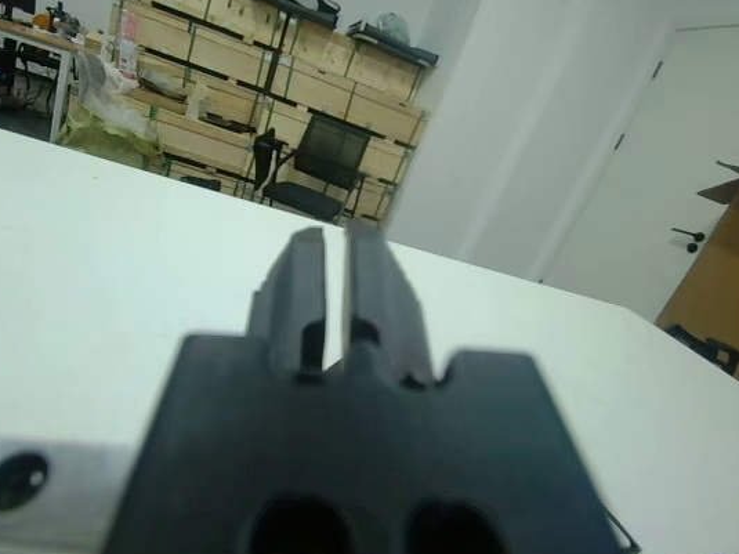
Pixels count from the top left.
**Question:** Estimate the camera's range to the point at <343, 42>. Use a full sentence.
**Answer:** Looking through the camera, the point at <343, 42> is about 11 ft away.

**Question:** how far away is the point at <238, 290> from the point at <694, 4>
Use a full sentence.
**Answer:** The Euclidean distance from the point at <694, 4> to the point at <238, 290> measures 13 ft.

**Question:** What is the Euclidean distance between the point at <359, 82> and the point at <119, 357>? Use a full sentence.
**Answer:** The Euclidean distance from the point at <359, 82> to the point at <119, 357> measures 11 ft.

